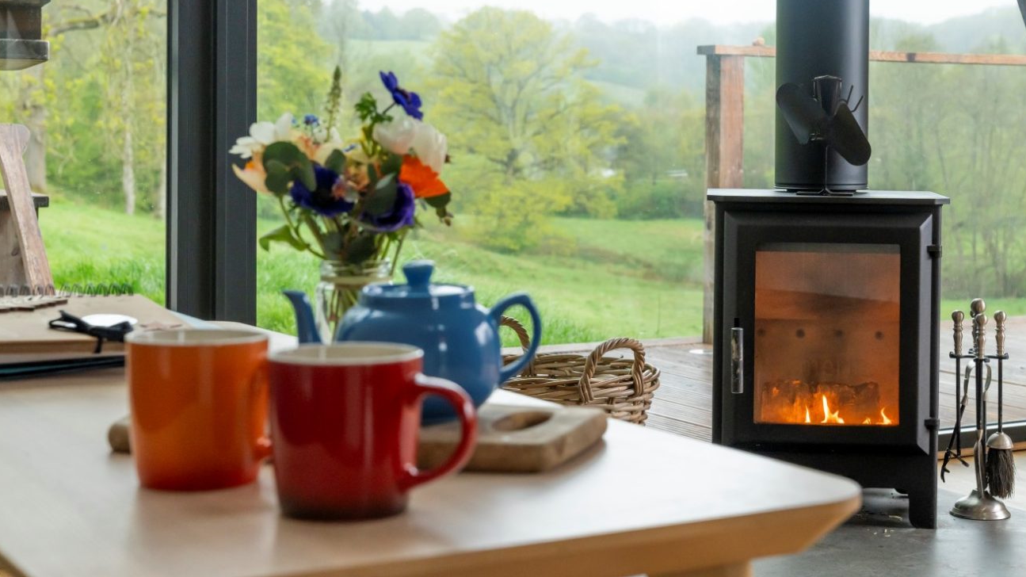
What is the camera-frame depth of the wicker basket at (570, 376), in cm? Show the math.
Edge pixels: (504, 354), (655, 392)
True size across the view ≈ 29.0 cm
Apparent size = √((655 - 504)² + (392 - 354)²) = 156 px
Focal length ≈ 1310 px
Distance = focal length × true size / apparent size = 1310 × 29.0 / 156 = 243.5 cm
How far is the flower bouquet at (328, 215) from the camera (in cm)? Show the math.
Edge pixels: (276, 119), (390, 279)
True size across the view ≈ 16.1 cm
Apparent size = √((390 - 276)² + (279 - 119)²) = 196 px
Distance = focal length × true size / apparent size = 1310 × 16.1 / 196 = 107.6 cm
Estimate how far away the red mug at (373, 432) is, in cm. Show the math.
Edge pixels: (270, 432), (477, 432)
True size across the view ≈ 12.2 cm
Apparent size = 477 - 270 = 207 px
Distance = focal length × true size / apparent size = 1310 × 12.2 / 207 = 77.2 cm
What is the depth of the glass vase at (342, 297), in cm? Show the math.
Edge pixels: (389, 262), (319, 333)
True size across the view ≈ 8.4 cm
Apparent size = √((389 - 319)² + (333 - 262)²) = 100 px
Distance = focal length × true size / apparent size = 1310 × 8.4 / 100 = 110.0 cm
